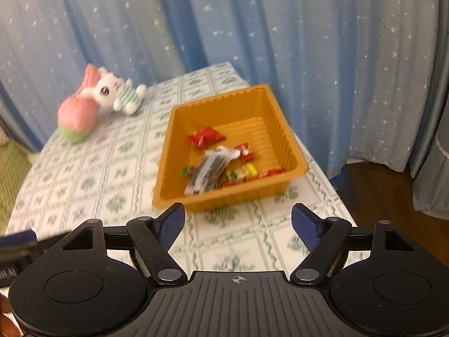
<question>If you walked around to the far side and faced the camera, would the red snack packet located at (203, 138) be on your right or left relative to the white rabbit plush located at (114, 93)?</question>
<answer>left</answer>
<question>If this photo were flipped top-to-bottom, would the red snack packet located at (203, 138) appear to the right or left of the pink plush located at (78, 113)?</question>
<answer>right</answer>
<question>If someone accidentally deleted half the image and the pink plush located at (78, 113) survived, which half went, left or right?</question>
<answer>right</answer>
